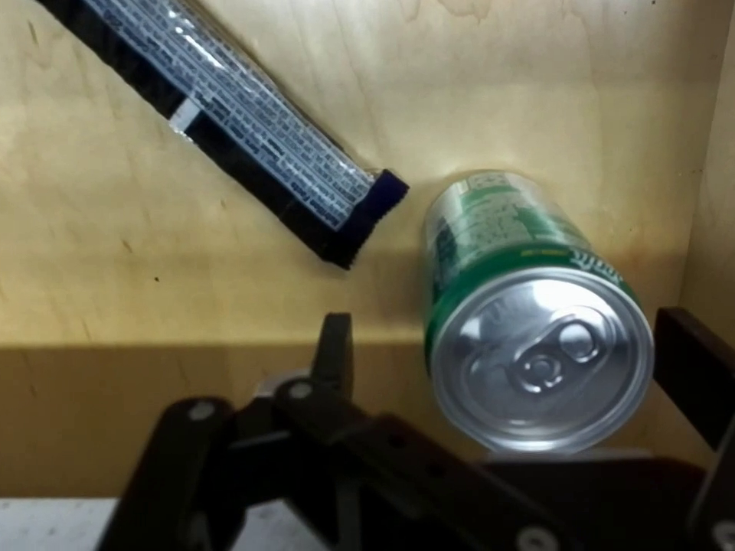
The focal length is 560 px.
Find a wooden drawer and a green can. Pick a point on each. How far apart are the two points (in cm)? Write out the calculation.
Wooden drawer: pixel (115, 293), depth ≈ 24.7 cm
Green can: pixel (537, 343), depth ≈ 13.9 cm
Gap across the image ≈ 15.9 cm
Depth gap = 24.7 - 13.9 = 10.8 cm
Distance = √(gap across the image² + depth gap²) = √(15.9² + 10.8²) = 19.2 cm
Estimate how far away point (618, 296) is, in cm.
13.5
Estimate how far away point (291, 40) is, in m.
0.205
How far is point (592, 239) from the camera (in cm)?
23.4
